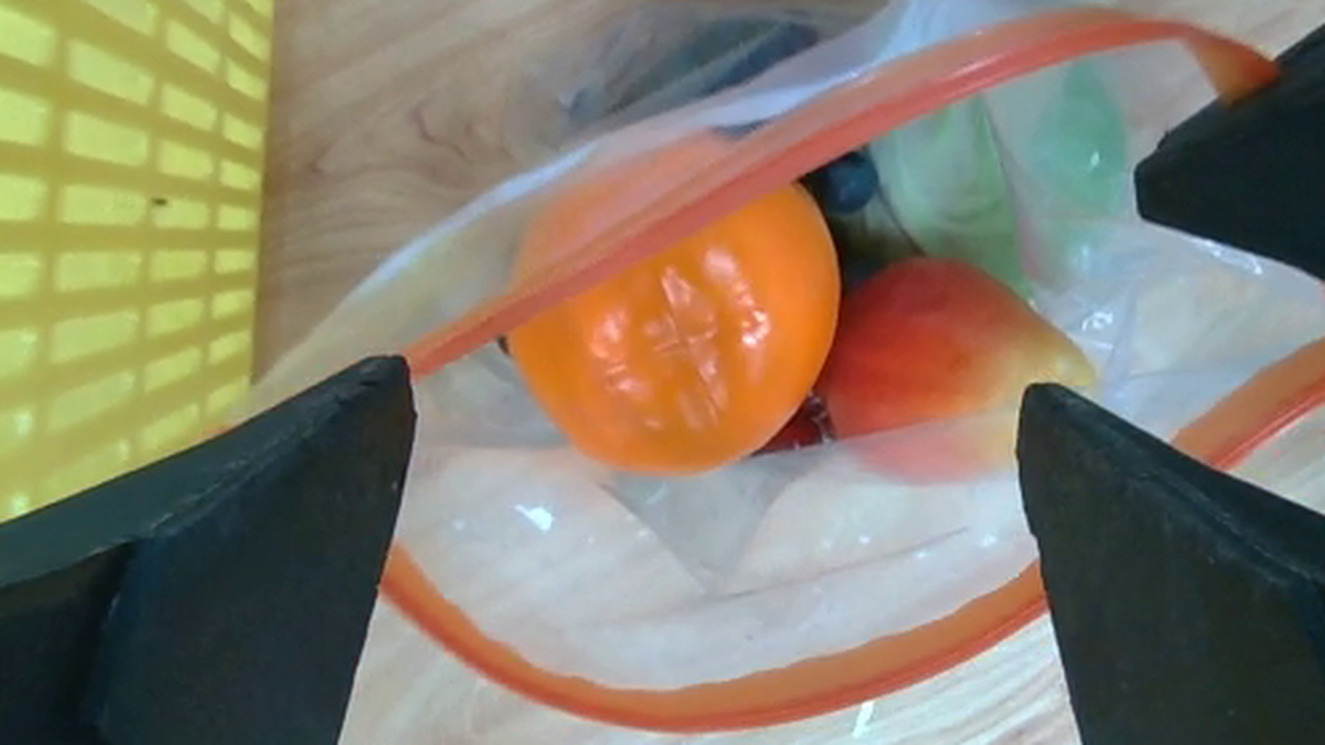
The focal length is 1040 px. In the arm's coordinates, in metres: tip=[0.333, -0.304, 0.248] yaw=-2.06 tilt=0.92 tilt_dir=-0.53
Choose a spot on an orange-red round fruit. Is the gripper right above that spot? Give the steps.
Orange-red round fruit: pixel (674, 365)
Going straight down, the gripper lands at: (697, 365)
Error right in the picture ≈ -0.005 m
Error up in the picture ≈ -0.001 m
Picture right, in the arm's axes = (cos(yaw), sin(yaw)) = (cos(-2.06), sin(-2.06)) = (-0.470, -0.883)
Picture up, in the arm's axes = (-sin(yaw), cos(yaw)) = (0.883, -0.470)
Move = error right * picture right + error up * picture up = -0.005 * (-0.470, -0.883) + (-0.001) * (0.883, -0.470) = (0.001, 0.005) m
Goal = tip + move = (0.333, -0.304) + (0.001, 0.005) = (0.334, -0.299) m
Length of the move = sqrt(0.001^2 + 0.005^2) = 0.005 m
Lined up (within 0.02 m)? 0.005 < 0.02, so yes
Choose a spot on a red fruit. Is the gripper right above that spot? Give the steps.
Red fruit: pixel (932, 344)
Going straight down, the gripper lands at: (697, 365)
Error right in the picture ≈ 0.060 m
Error up in the picture ≈ 0.005 m
Picture right, in the arm's axes = (cos(yaw), sin(yaw)) = (cos(-2.06), sin(-2.06)) = (-0.470, -0.883)
Picture up, in the arm's axes = (-sin(yaw), cos(yaw)) = (0.883, -0.470)
Move = error right * picture right + error up * picture up = 0.060 * (-0.470, -0.883) + 0.005 * (0.883, -0.470) = (-0.024, -0.055) m
Goal = tip + move = (0.333, -0.304) + (-0.024, -0.055) = (0.309, -0.359) m
Length of the move = sqrt((-0.024)^2 + (-0.055)^2) = 0.060 m
Lined up (within 0.02 m)? 0.060 >= 0.02, so no
